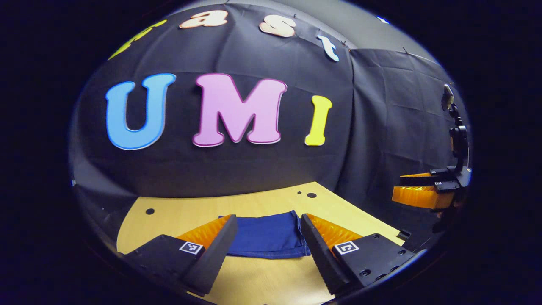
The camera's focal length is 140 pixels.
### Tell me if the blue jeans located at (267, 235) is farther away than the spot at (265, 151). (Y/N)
N

